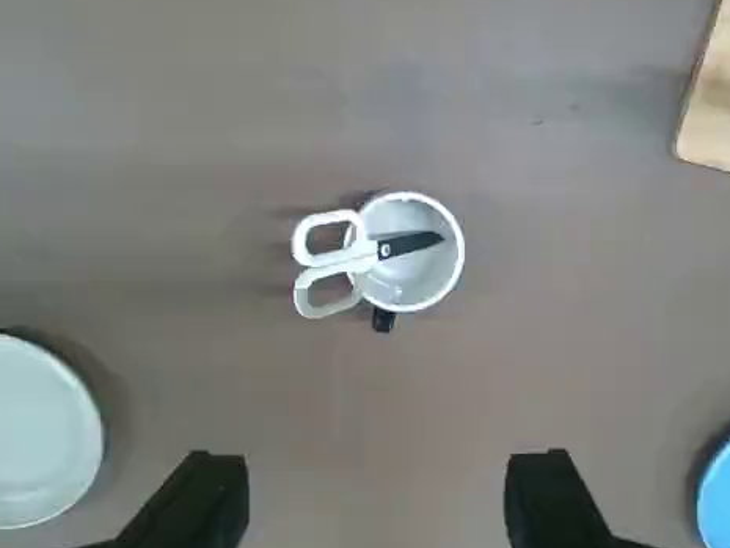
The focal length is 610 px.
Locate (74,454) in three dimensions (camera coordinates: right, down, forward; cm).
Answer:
(-27.7, 17.3, 60.7)

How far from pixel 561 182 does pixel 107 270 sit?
0.425m

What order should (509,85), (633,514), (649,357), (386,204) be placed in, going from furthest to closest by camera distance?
1. (633,514)
2. (649,357)
3. (509,85)
4. (386,204)

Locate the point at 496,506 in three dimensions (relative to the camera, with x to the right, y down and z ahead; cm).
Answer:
(13.8, 24.3, 62.3)

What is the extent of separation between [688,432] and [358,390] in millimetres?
344

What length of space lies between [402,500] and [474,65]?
432 mm

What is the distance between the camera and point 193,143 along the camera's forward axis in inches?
21.61

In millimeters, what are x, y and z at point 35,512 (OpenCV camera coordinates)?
(-318, 232, 616)

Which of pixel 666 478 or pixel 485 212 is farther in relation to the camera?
pixel 666 478

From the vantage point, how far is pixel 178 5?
1.713 feet

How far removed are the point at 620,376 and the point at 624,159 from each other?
21.5 centimetres

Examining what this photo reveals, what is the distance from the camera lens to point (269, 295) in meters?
0.579

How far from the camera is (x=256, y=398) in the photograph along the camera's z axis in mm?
603

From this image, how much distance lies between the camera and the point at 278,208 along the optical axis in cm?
56.0

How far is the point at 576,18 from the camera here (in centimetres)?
51.2

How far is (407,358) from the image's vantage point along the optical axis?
0.590 meters

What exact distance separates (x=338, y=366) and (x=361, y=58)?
0.285m

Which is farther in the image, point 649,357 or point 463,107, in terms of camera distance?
point 649,357

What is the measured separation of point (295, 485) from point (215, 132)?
35.4 cm

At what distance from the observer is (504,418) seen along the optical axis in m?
0.602

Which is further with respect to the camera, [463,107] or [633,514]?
[633,514]

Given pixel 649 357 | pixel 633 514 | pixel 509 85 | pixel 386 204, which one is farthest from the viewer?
pixel 633 514

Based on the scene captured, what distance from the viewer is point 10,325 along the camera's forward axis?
23.32 inches
